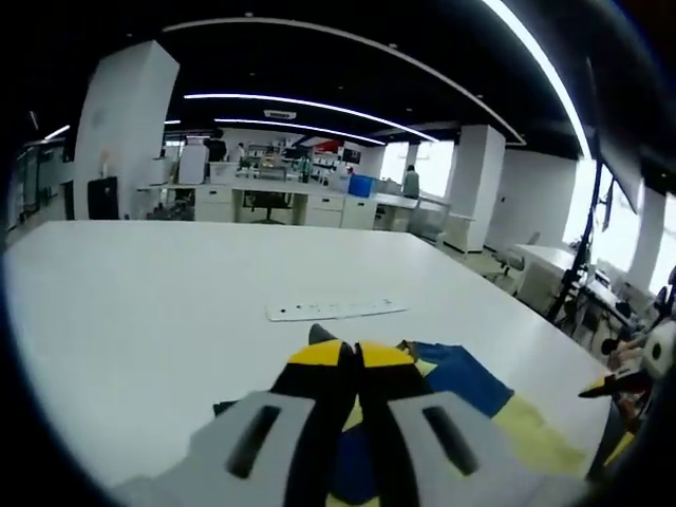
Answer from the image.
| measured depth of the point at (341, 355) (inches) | 3.9 |
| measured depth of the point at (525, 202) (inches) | 137.6 |
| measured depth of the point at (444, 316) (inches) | 18.4 |
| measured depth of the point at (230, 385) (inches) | 8.7 |
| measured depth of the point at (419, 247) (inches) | 38.1 |
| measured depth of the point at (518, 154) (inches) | 139.0 |
